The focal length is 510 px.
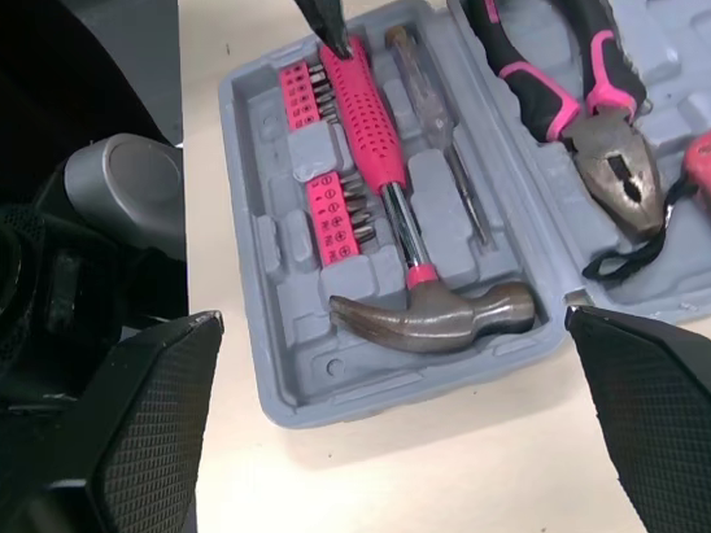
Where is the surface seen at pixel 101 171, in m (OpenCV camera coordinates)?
(-0.168, -0.063, 0.333)

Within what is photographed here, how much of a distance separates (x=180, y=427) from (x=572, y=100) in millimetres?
203

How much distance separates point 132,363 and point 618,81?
217mm

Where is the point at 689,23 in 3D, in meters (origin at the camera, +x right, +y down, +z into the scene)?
(0.147, -0.107, 0.228)

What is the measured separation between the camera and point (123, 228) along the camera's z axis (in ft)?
1.164

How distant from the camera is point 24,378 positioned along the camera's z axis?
0.239m

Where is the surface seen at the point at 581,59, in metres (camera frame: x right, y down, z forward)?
(0.101, -0.093, 0.230)

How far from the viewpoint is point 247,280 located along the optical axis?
8.84 inches

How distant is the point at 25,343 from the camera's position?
0.239 metres

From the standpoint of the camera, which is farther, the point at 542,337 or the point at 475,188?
the point at 475,188

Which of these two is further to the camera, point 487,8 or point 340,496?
point 487,8

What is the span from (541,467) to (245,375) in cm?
12.2

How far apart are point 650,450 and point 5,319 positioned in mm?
267

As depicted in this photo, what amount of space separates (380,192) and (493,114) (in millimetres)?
61

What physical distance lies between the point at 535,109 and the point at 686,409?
0.180 m

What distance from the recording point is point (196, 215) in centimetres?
26.5

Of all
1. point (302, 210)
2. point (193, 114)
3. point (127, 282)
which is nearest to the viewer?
point (302, 210)

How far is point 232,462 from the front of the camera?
0.203 m

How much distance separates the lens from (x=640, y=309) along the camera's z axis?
179 mm

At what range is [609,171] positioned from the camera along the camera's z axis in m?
0.201

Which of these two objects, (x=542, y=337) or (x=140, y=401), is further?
(x=542, y=337)

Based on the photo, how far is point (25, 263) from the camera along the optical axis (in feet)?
0.820

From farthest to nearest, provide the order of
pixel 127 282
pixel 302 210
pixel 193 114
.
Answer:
pixel 127 282
pixel 193 114
pixel 302 210
